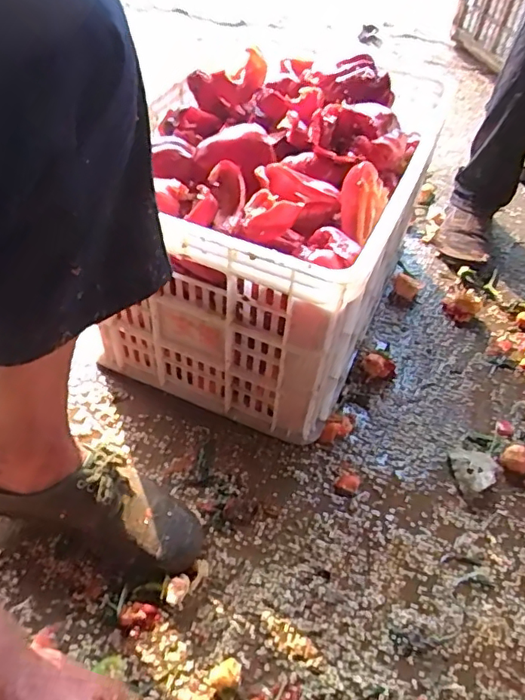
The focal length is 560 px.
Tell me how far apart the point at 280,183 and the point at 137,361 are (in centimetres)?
29.1

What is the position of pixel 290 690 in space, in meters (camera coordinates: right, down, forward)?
(0.026, 0.316, 0.517)

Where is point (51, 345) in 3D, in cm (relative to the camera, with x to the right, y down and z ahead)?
(-17.1, -0.3, 45.2)

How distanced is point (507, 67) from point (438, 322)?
0.35m

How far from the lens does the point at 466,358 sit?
2.563ft

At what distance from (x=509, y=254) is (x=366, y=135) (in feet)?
1.37

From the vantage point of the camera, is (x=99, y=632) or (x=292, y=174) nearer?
(x=99, y=632)

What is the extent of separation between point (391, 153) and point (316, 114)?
0.312ft

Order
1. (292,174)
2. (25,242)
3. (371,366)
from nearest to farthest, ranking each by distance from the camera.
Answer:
(25,242)
(292,174)
(371,366)

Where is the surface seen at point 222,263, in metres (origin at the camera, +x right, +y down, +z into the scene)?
(-0.037, -0.080, 0.517)

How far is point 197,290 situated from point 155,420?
0.21 meters

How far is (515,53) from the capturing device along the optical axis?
0.72 m

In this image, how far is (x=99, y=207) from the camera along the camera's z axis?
0.36 meters

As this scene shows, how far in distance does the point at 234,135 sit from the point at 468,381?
44.1 cm

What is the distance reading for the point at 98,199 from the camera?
36.0 cm

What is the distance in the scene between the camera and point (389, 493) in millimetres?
647

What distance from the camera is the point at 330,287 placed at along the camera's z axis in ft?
1.59

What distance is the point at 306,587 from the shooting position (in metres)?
0.58

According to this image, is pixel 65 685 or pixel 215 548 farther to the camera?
pixel 215 548

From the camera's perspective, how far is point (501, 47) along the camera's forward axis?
121.9 centimetres

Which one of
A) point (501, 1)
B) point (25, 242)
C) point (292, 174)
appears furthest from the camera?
point (501, 1)

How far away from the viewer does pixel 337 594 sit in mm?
574

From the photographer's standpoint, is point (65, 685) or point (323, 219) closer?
point (65, 685)
